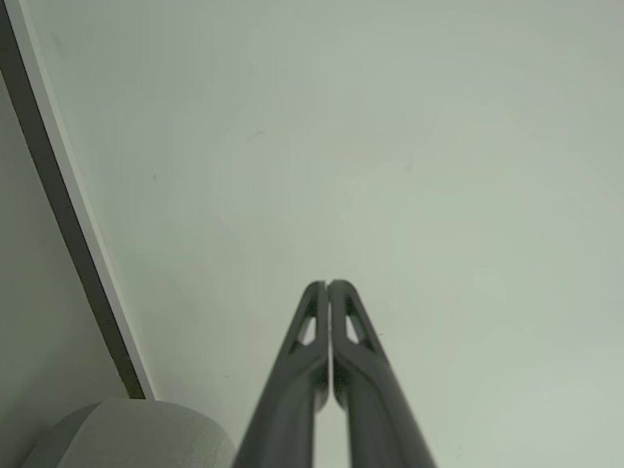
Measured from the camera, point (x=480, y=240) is 68 centimeters away.
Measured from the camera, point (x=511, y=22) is 53 centimeters away.
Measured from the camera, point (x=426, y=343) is 80 centimeters away.
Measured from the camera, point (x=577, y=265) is 69 centimeters away.
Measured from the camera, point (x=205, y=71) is 58 centimeters away.
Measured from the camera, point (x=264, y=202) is 67 centimeters away.
